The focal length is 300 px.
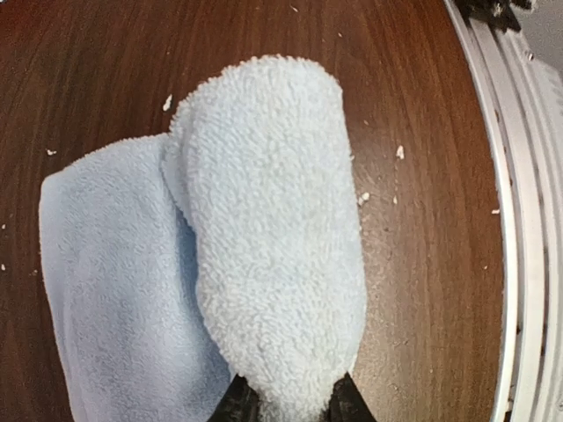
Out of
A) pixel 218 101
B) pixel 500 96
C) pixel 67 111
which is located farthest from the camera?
pixel 500 96

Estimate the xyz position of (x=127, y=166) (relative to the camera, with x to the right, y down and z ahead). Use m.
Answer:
(-0.059, -0.020, 0.097)

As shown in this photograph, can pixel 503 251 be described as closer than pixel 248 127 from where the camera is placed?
No

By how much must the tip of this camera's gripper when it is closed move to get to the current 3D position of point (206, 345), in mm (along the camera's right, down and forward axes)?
(-30, -9, 2)

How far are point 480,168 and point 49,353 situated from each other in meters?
0.248

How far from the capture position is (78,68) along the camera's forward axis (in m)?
0.125

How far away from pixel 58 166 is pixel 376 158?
15.8 centimetres

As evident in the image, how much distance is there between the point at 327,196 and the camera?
0.273 ft

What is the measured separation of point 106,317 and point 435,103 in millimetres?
192

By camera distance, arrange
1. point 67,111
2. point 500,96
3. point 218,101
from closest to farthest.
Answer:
point 218,101, point 67,111, point 500,96

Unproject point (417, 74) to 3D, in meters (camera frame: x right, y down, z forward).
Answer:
(0.075, -0.085, 0.148)

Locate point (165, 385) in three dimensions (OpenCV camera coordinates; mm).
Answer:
(-46, 62, 93)

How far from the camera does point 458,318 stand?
0.128 metres

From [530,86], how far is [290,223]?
0.229 metres

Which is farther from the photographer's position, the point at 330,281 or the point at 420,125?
the point at 420,125

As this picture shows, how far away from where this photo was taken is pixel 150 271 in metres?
0.094

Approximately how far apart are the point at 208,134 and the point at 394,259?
0.097 meters

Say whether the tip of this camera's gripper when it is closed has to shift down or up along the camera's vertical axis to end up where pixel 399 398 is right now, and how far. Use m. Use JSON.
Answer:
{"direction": "down", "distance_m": 0.033}

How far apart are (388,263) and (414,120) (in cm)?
7.7

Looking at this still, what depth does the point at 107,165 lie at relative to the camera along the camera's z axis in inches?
3.81

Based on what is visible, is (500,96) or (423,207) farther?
(500,96)

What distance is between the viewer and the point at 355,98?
13.9 centimetres

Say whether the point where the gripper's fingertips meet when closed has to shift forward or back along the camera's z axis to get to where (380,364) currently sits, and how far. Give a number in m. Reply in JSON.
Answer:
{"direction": "forward", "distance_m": 0.027}

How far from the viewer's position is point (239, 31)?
0.138m

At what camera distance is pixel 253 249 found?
0.076m

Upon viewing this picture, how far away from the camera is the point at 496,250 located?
13.7cm

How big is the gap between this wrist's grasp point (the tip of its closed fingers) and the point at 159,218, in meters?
0.070
